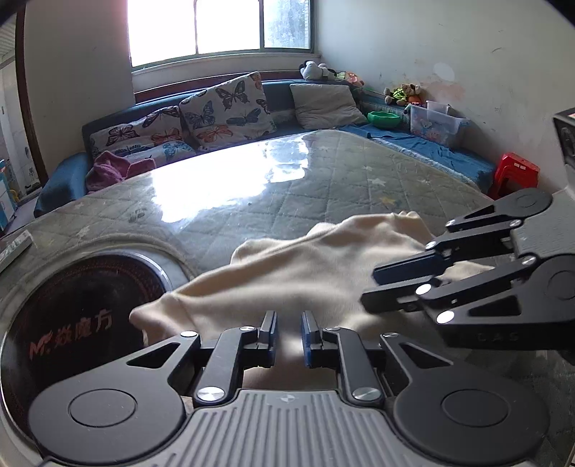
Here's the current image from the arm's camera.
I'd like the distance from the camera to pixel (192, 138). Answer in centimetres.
That's 153 cm.
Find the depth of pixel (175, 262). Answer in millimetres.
Estimated at 252 mm.
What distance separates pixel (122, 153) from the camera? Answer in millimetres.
1234 mm from the camera.
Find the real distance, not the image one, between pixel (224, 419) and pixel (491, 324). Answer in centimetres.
Roughly 11 cm.
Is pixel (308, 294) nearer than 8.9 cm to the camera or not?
No.
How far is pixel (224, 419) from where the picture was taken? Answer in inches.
Somewhere near 2 in.
